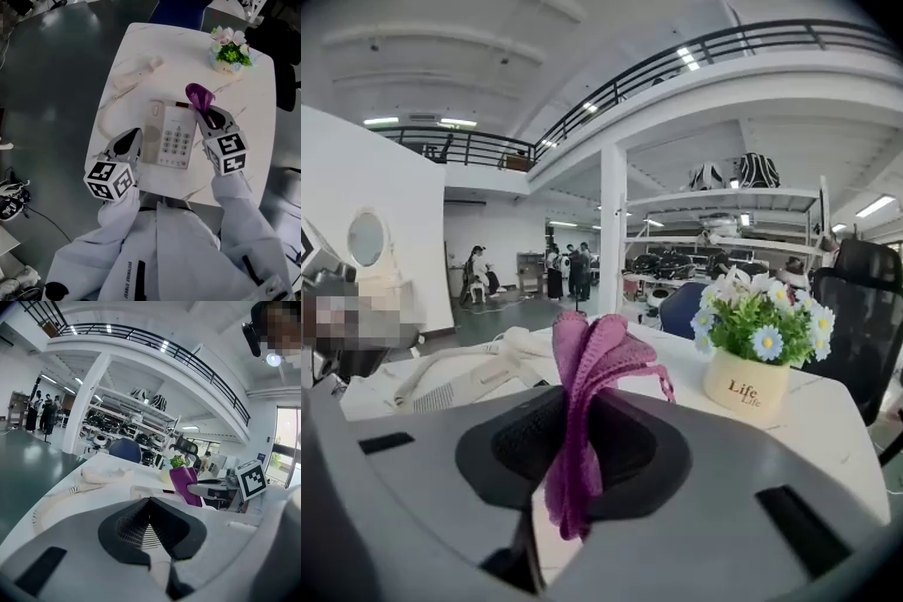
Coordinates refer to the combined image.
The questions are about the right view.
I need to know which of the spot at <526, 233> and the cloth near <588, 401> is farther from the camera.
the spot at <526, 233>
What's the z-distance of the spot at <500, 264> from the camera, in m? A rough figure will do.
about 4.0 m
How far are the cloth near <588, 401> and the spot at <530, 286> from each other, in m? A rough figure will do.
about 4.9 m
